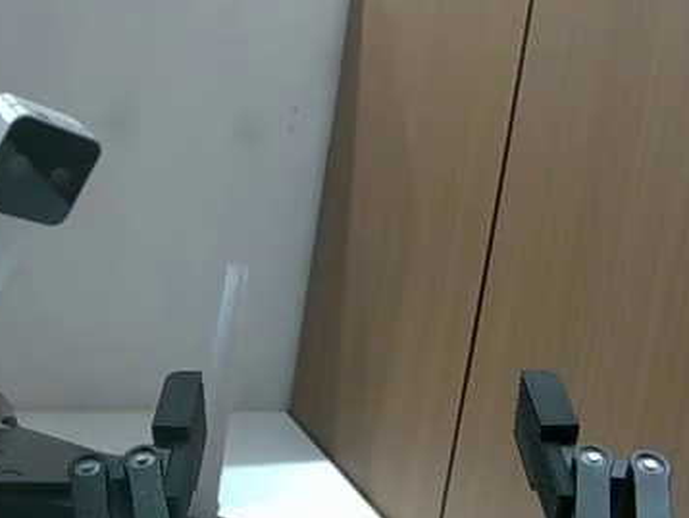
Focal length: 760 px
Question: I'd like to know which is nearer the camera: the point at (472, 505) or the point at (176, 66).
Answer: point at (472, 505)

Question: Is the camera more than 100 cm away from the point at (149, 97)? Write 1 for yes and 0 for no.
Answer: 0

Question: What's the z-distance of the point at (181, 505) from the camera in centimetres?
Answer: 14.4

